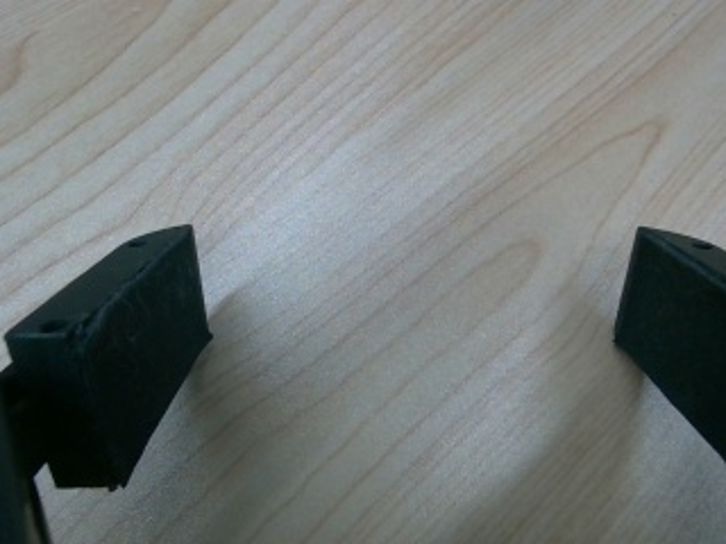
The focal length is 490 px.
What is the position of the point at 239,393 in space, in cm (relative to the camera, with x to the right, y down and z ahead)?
(-2.4, 2.4, 9.7)

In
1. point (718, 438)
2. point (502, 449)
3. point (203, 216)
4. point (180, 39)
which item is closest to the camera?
point (718, 438)

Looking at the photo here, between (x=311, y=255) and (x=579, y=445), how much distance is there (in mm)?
66

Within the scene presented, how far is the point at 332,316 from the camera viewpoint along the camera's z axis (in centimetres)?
10.2

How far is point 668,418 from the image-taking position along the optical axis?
92mm

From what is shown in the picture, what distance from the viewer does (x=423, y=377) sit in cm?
9.7

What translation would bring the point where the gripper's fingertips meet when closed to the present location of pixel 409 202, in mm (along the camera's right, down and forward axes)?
(2, -11, 4)

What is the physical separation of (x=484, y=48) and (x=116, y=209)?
10.0cm

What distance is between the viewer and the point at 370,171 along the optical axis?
0.378 feet

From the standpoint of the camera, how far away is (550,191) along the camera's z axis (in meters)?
0.112

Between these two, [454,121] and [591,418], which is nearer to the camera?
[591,418]

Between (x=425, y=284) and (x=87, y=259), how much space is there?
73 millimetres

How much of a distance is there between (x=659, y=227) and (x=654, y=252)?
38mm

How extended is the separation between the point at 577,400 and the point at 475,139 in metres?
0.064

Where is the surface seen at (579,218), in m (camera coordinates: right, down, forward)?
(0.049, -0.012, 0.109)

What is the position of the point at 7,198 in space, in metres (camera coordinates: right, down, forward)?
(-0.081, -0.017, 0.115)

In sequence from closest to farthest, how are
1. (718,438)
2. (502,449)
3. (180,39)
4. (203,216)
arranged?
(718,438) → (502,449) → (203,216) → (180,39)

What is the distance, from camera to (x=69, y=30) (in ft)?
0.440

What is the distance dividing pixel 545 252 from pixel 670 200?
33 millimetres

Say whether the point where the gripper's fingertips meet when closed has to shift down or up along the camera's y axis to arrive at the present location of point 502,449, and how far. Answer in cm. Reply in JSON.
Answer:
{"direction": "down", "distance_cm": 3.8}

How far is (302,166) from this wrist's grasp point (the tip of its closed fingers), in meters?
0.032

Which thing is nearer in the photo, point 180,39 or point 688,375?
point 688,375

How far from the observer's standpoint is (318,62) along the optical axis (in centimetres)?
12.8

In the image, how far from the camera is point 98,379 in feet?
0.185

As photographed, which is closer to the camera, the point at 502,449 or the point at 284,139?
the point at 502,449

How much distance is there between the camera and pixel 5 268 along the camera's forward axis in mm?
108

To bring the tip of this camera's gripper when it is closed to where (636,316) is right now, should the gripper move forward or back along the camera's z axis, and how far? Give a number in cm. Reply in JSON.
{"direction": "back", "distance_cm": 2.6}
